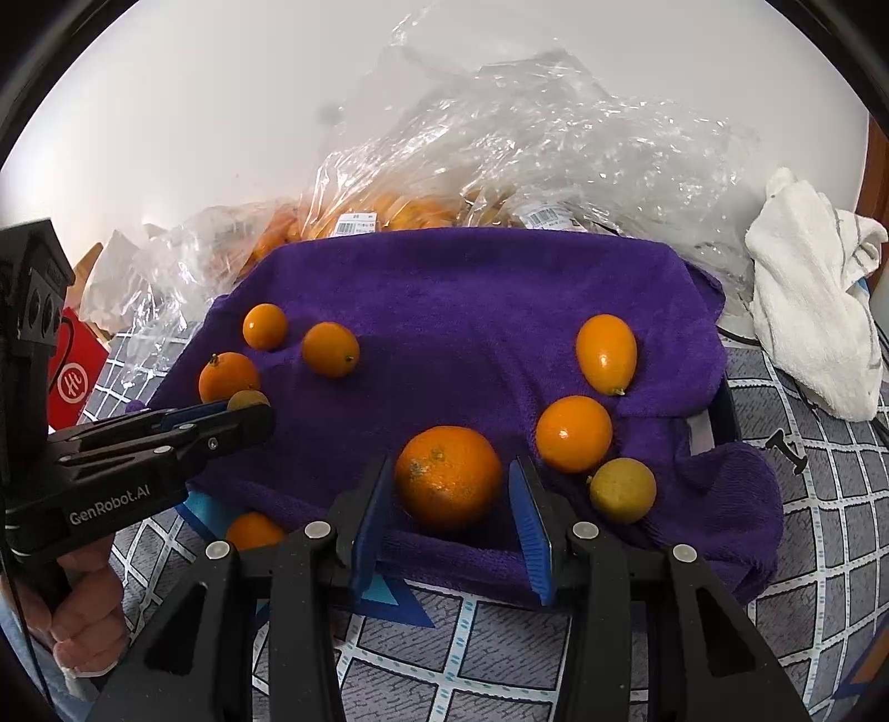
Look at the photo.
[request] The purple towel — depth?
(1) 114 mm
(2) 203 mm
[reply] 2
